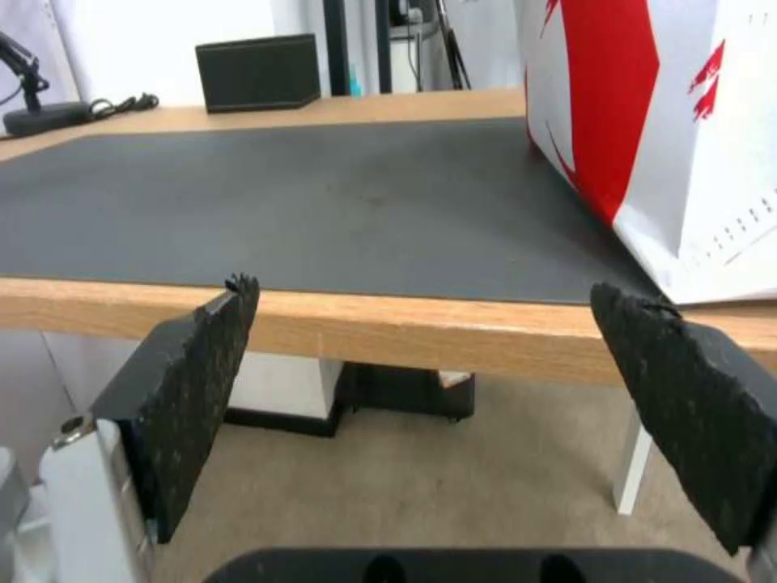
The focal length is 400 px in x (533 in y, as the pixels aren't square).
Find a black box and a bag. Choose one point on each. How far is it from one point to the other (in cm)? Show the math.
Black box: at (260, 74), depth ≈ 73.9 cm
Bag: at (651, 94), depth ≈ 18.6 cm
Offset in the image plane ≈ 44.3 cm
Depth offset = 73.9 - 18.6 = 55.3 cm
Distance = sqrt(offset in the image plane^2 + depth offset^2) = sqrt(44.3^2 + 55.3^2) = 70.9 cm
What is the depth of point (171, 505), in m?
0.082
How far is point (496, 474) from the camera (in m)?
1.147
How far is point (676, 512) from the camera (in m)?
1.031
